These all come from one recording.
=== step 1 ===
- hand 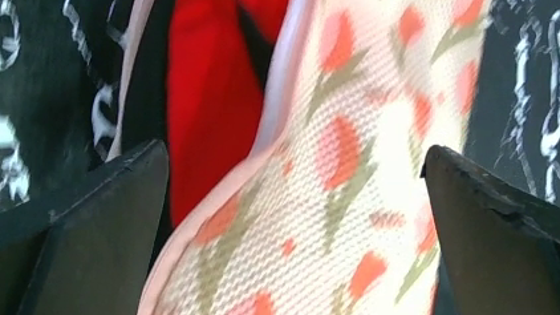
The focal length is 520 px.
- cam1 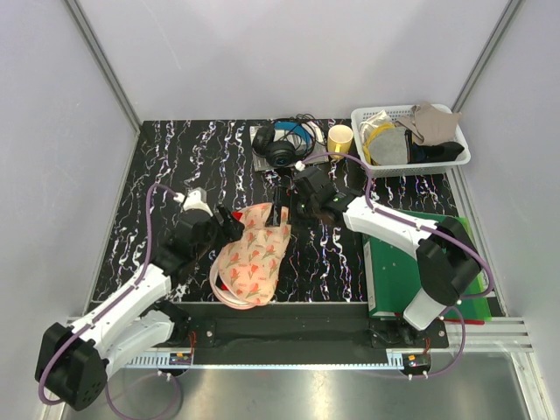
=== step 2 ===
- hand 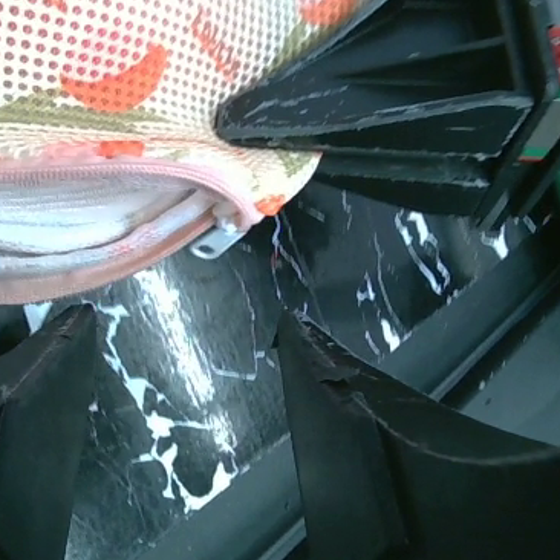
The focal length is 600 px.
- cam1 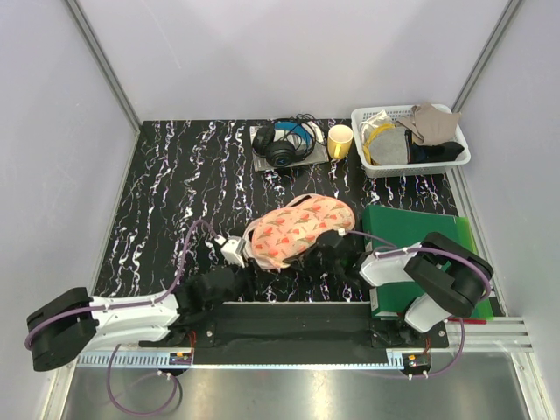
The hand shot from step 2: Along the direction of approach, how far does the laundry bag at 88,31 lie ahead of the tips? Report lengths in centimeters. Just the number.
4.8
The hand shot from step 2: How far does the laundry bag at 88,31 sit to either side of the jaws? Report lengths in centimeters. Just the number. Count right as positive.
-2.4
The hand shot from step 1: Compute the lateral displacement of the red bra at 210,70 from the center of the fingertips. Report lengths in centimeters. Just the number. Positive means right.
-3.4
